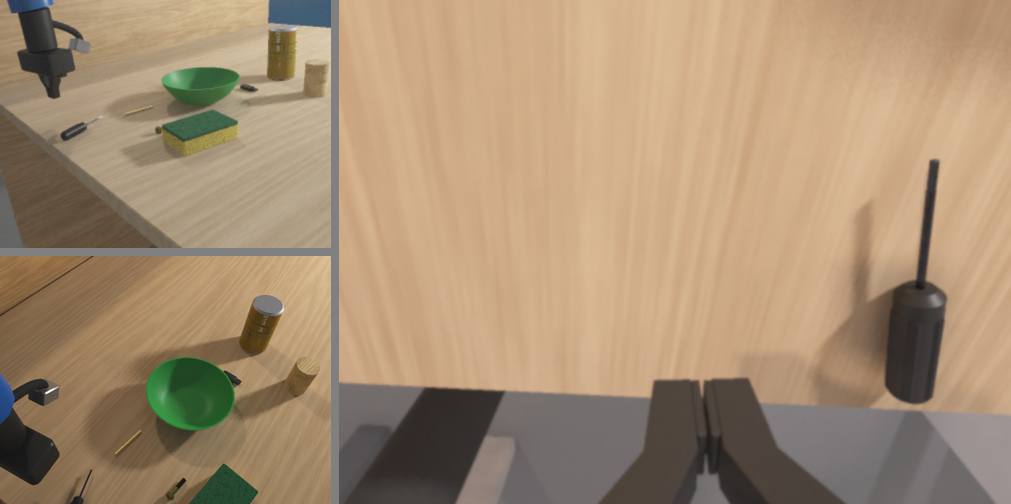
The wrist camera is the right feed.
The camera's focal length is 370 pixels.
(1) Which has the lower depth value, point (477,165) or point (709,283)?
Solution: Point (477,165) is closest.
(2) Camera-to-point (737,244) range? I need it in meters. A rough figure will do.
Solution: It's roughly 0.14 metres from the lens.
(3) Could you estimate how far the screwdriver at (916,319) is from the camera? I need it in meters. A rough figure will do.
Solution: That's 0.14 metres.
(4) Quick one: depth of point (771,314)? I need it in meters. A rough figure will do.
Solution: The camera is 0.15 metres from point (771,314).
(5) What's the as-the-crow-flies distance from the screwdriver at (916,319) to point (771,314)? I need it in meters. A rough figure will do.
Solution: Close to 0.05 metres.
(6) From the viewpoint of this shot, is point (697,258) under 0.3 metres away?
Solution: yep
